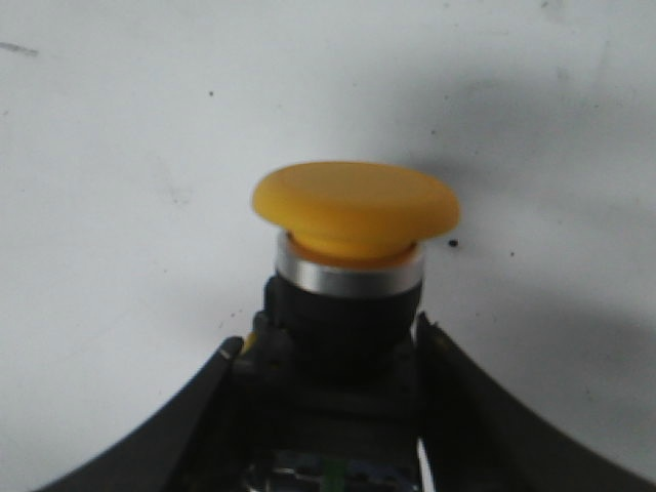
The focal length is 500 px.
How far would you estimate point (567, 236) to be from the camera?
0.513ft

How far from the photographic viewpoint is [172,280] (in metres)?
0.189

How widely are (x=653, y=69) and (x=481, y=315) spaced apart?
0.286ft

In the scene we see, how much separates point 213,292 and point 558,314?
118mm

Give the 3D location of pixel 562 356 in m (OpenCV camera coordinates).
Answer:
(0.077, 0.039, 0.165)

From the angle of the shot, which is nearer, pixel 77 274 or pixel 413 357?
pixel 413 357

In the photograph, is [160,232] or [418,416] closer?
[418,416]

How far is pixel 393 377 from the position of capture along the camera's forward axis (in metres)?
0.095

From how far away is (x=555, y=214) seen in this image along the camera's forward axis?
15.6cm

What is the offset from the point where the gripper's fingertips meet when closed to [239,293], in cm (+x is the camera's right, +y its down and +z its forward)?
(-3.4, -1.0, 6.8)

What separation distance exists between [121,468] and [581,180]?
142 mm

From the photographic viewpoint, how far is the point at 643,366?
0.160 metres

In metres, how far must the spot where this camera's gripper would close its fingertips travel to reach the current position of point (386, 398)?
0.023

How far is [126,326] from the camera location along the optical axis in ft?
0.650

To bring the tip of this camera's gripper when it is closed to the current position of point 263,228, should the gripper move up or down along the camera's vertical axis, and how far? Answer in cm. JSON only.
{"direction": "up", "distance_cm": 3.4}

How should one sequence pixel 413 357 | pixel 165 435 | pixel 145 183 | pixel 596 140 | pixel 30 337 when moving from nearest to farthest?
pixel 165 435, pixel 413 357, pixel 596 140, pixel 145 183, pixel 30 337

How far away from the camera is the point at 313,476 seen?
9.8 cm

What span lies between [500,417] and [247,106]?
12.8 cm

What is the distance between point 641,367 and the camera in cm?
16.0

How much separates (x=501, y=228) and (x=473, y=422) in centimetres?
9.5

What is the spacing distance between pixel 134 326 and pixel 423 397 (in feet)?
0.476

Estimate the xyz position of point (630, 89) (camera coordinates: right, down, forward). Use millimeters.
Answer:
(87, -41, 145)

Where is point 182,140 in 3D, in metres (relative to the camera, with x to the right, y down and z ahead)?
(-0.050, -0.032, 0.177)

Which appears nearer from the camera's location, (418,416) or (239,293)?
(418,416)

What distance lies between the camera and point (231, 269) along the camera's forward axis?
183 mm

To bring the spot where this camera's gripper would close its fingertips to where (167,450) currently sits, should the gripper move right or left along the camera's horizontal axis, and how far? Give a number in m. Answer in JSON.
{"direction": "left", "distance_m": 0.025}

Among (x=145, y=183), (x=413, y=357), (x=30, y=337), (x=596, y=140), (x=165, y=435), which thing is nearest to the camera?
(x=165, y=435)
